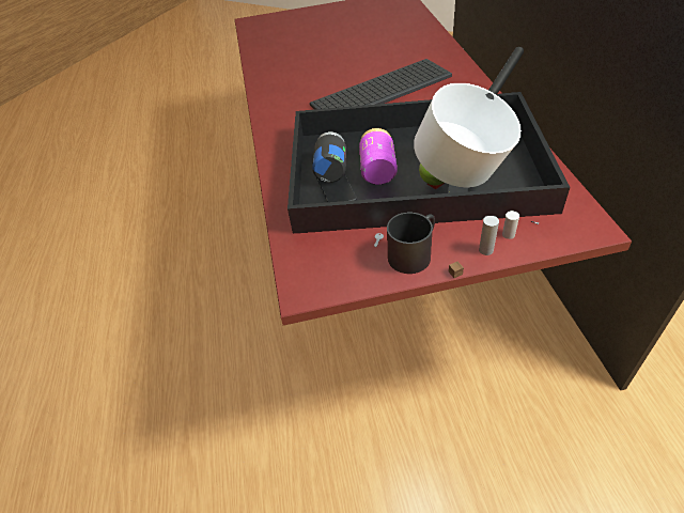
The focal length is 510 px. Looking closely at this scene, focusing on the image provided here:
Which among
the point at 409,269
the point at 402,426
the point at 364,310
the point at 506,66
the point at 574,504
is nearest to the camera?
the point at 409,269

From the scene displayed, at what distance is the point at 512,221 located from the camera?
1.05 metres

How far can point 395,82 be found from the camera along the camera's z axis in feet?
5.09

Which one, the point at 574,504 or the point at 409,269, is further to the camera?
the point at 574,504

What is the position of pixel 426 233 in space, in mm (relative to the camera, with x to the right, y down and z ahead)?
(175, -47, 1046)

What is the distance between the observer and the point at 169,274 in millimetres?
2076

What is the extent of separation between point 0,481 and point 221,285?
0.92 metres

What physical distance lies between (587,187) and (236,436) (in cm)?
130.4

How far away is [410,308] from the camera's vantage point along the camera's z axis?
73.01 inches

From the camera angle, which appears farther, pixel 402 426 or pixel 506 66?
pixel 402 426

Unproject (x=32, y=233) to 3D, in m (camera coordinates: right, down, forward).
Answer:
(-1.414, -0.105, 2.327)

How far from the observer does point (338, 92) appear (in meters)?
1.54

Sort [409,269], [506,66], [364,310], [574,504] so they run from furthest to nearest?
[364,310] → [574,504] → [506,66] → [409,269]

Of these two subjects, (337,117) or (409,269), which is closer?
(409,269)

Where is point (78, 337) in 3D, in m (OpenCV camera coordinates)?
(-0.979, 0.300, 1.892)

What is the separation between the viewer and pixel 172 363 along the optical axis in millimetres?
1776

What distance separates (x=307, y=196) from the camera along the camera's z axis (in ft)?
4.06

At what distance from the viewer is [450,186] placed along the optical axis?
115.6 cm

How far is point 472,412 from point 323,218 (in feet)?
2.76

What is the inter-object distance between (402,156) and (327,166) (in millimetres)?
222

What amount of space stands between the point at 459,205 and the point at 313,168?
13.97 inches

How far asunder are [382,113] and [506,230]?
1.657ft

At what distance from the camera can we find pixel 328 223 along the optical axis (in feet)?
3.72
